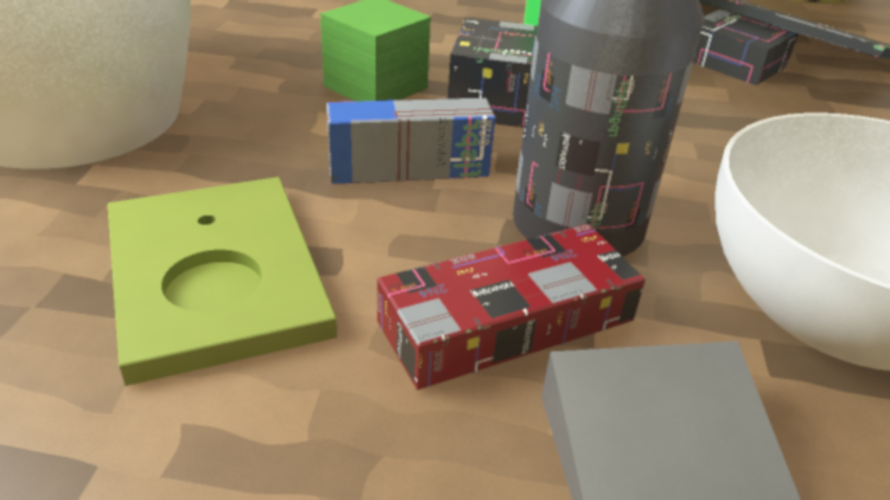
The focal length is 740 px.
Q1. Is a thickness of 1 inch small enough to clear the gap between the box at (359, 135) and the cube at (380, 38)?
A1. Yep.

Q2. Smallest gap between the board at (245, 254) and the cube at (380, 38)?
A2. 4 inches.

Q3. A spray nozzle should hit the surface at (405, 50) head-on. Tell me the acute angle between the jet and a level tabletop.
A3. 0 degrees.

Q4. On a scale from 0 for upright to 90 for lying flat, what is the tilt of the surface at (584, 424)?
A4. 75 degrees.

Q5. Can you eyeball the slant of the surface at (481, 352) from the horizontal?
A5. 90 degrees.

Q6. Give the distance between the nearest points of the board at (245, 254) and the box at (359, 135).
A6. 1 inch.

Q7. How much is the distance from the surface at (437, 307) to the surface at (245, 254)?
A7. 3 inches.

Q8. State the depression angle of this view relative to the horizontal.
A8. 37 degrees.

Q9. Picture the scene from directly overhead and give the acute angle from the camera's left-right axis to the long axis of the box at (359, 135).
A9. 10 degrees.

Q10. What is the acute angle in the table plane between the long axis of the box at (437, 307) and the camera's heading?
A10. 62 degrees.

